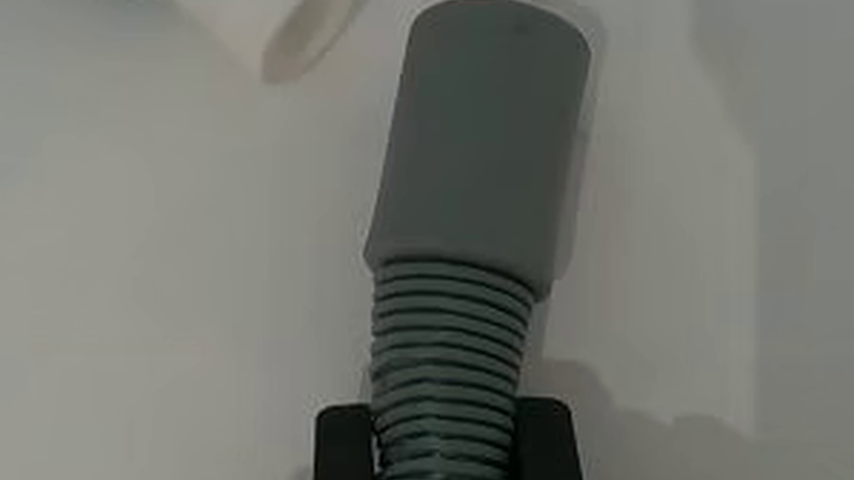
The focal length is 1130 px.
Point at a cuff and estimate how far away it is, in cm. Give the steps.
Position in the image: (478, 127)
Edge pixels: (393, 122), (578, 158)
Size in the image = sqrt((578 - 393)^2 + (158 - 122)^2) = 188 px
Real size ≈ 2.9 cm
Depth = focal length * real size / size in the image = 1130 * 2.9 / 188 = 17.4 cm
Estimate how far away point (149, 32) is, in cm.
19.0
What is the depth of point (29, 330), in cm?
18.6
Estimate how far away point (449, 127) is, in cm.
16.8
